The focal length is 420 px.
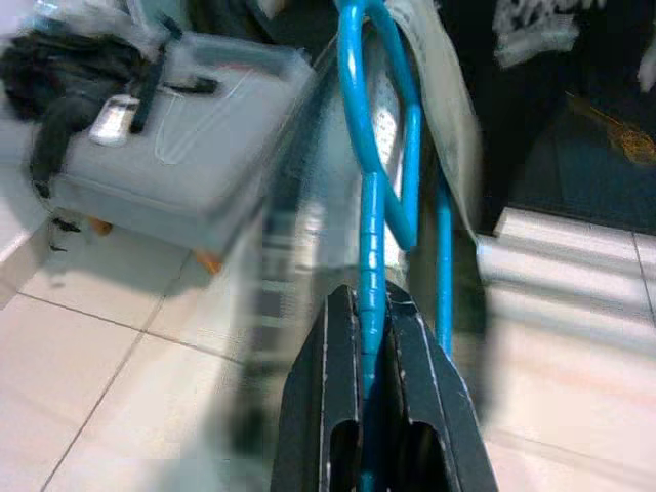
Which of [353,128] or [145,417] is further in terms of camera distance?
[145,417]

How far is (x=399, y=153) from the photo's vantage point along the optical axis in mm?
144

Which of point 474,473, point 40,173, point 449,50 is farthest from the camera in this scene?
point 40,173

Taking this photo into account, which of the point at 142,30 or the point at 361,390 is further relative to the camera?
the point at 142,30

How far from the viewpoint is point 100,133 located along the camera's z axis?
822mm

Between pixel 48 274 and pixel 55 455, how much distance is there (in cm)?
42.9

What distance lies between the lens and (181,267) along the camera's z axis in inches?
40.80

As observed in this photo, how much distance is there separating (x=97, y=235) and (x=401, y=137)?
1113 millimetres

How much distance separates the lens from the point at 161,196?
0.79 m

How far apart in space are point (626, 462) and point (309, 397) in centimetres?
99.9

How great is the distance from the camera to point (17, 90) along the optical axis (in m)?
0.80

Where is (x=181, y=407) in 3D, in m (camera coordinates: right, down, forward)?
(-0.299, 0.331, 0.843)

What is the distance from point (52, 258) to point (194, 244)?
0.46 metres

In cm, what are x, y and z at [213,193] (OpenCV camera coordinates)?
(-22.2, -9.6, 80.1)

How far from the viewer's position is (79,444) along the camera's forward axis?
2.601 feet

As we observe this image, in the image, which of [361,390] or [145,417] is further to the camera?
[145,417]

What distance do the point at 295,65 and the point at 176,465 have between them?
85.8 cm

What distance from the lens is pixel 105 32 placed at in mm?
831

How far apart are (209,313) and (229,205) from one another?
29.7 centimetres

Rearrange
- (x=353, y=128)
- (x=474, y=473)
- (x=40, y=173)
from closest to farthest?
(x=474, y=473), (x=353, y=128), (x=40, y=173)

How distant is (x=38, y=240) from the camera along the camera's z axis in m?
0.99

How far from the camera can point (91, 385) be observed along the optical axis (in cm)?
85.5

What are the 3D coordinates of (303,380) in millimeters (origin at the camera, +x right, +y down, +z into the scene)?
(-5, 24, 73)
